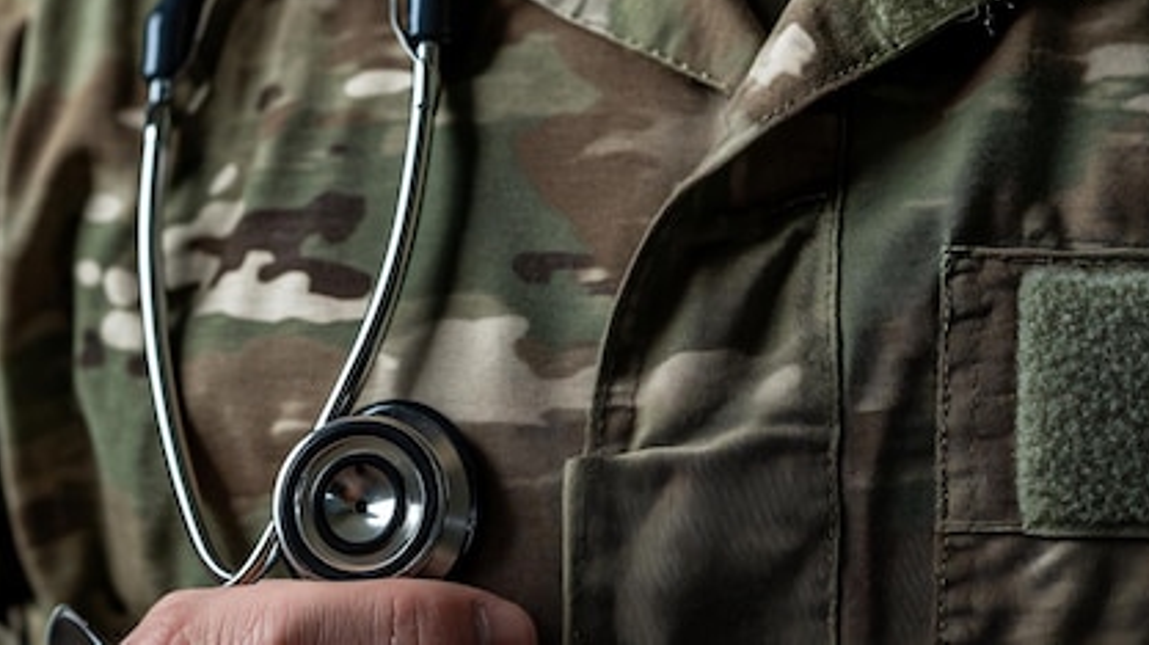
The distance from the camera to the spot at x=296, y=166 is 868 mm.
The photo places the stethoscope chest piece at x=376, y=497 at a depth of 806 mm.
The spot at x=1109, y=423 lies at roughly 793 mm from the camera.
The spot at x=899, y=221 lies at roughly 817 mm from the camera.
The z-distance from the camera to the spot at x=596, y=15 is 858 mm.
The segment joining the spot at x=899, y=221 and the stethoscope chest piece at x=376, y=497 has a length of 138 mm.
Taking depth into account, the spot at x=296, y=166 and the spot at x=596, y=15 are 84 mm apart.
